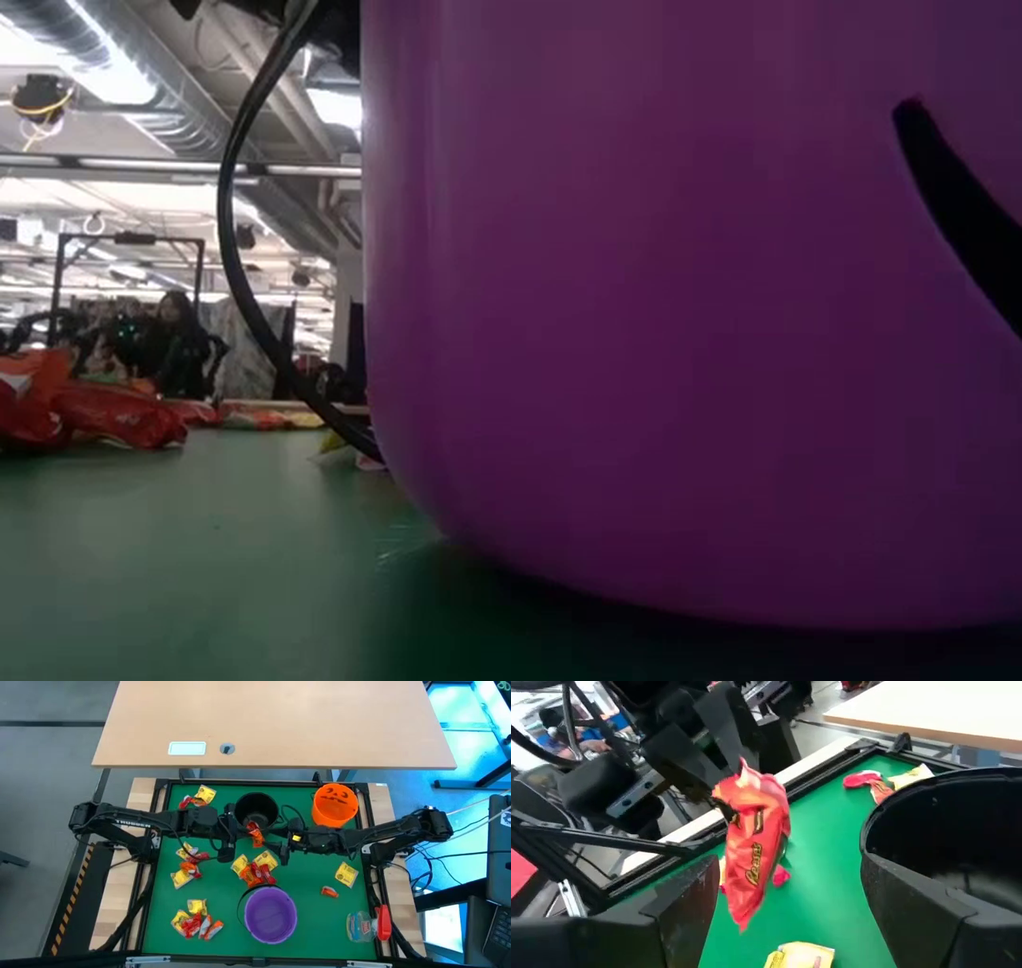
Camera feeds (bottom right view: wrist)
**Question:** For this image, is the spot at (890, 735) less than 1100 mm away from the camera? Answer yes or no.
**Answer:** Yes

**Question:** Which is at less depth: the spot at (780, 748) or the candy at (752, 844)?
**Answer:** The candy at (752, 844)

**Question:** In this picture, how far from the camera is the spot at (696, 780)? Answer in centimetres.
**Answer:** Approx. 16.0 cm

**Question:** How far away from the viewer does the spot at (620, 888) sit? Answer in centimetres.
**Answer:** Approx. 58.6 cm

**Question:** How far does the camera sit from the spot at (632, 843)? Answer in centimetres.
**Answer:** Approx. 53.7 cm

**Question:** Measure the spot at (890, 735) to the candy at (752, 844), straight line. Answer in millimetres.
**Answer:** Approx. 665 mm

